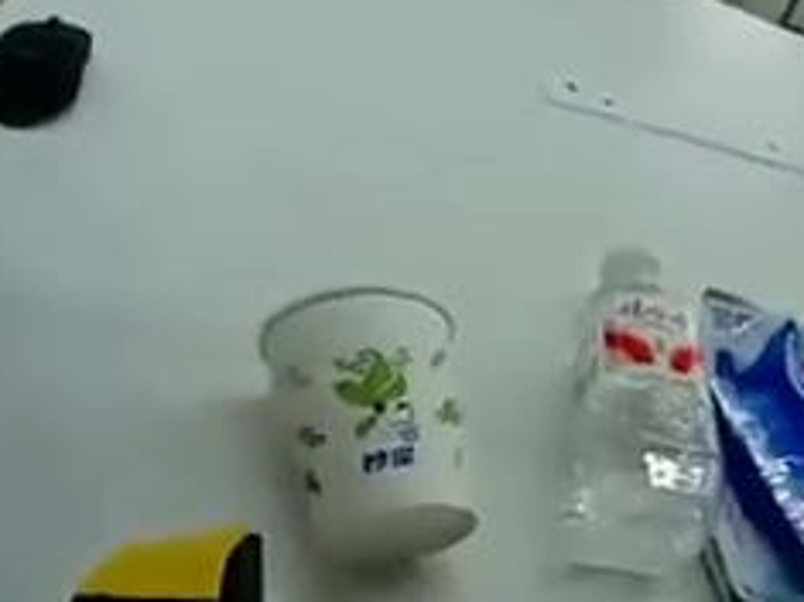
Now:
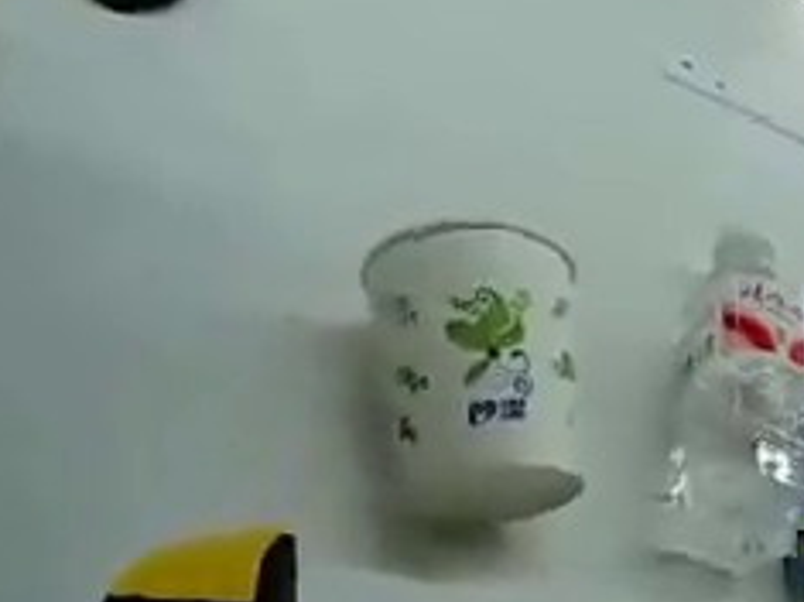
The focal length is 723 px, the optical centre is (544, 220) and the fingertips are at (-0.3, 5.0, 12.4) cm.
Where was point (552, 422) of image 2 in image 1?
[441, 464]
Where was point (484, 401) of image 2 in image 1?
[375, 452]
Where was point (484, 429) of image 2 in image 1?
[378, 477]
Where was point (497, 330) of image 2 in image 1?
[381, 386]
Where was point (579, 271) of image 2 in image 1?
[457, 321]
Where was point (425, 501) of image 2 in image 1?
[336, 548]
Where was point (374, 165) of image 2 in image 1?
[267, 241]
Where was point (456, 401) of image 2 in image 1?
[351, 454]
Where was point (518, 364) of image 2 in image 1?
[403, 415]
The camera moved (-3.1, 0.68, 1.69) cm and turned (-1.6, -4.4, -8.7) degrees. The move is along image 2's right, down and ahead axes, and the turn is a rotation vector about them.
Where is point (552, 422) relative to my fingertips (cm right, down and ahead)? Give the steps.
In image 1: (441, 464)
Lens distortion: too large to triangulate
Estimated depth: about 19.9 cm
Right of the camera = (x - centre x) * depth / focal length = (552 - 544) * 19.9 / 723 = 0.2 cm
Down from the camera = (y - centre y) * depth / focal length = (422 - 220) * 19.9 / 723 = 5.6 cm
From the fingertips = (right, down, depth) - fingertips = (0.2, 5.6, 19.9) - (-0.3, 5.0, 12.4) = (0.5, 0.6, 7.5) cm
Would closing now pinch that exact spot? no
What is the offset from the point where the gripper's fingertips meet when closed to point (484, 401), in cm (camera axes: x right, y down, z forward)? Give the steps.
In image 1: (375, 452)
Lens distortion: too large to triangulate
Estimated depth: about 19.5 cm
Right of the camera = (x - centre x) * depth / focal length = (484 - 544) * 19.5 / 723 = -1.6 cm
Down from the camera = (y - centre y) * depth / focal length = (401 - 220) * 19.5 / 723 = 4.9 cm
From the fingertips = (right, down, depth) - fingertips = (-1.6, 4.9, 19.5) - (-0.3, 5.0, 12.4) = (-1.3, -0.1, 7.1) cm
Would closing now pinch that exact spot? no
